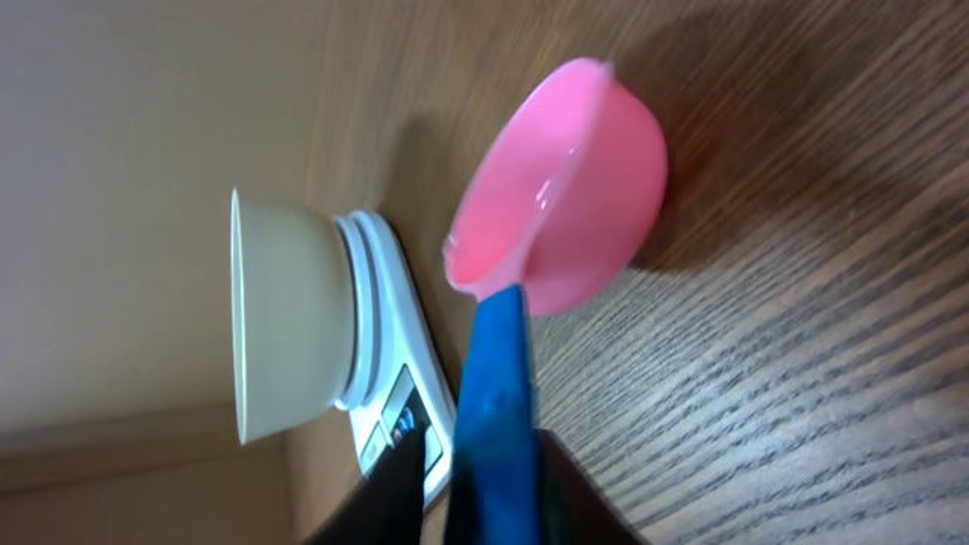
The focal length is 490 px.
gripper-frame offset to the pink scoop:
1.9 cm to the right, 4.1 cm up, 3.6 cm forward
